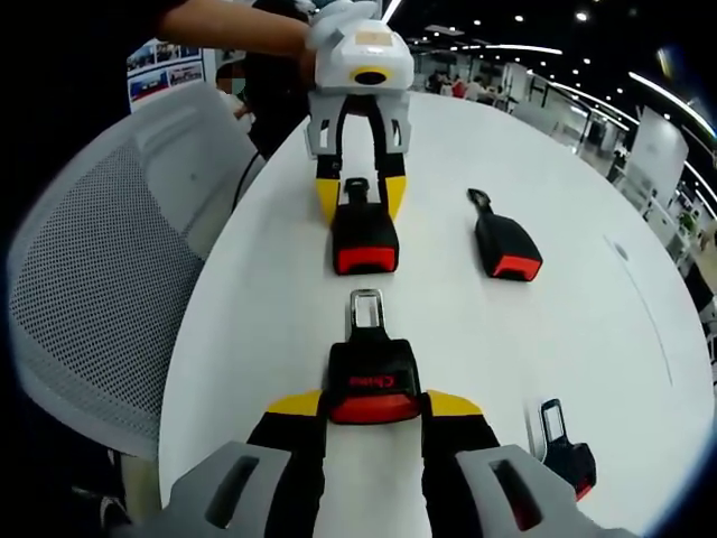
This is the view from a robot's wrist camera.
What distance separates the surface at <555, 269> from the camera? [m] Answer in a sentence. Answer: In camera coordinates, the surface at <555, 269> has a depth of 0.209 m.
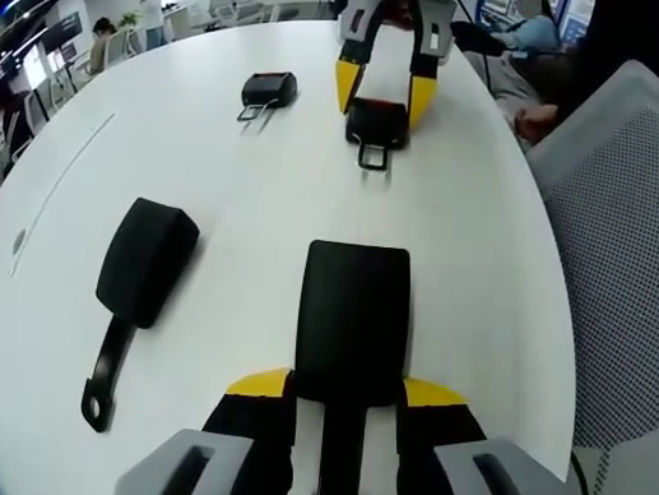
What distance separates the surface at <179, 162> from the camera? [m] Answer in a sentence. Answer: In camera coordinates, the surface at <179, 162> has a depth of 0.211 m.
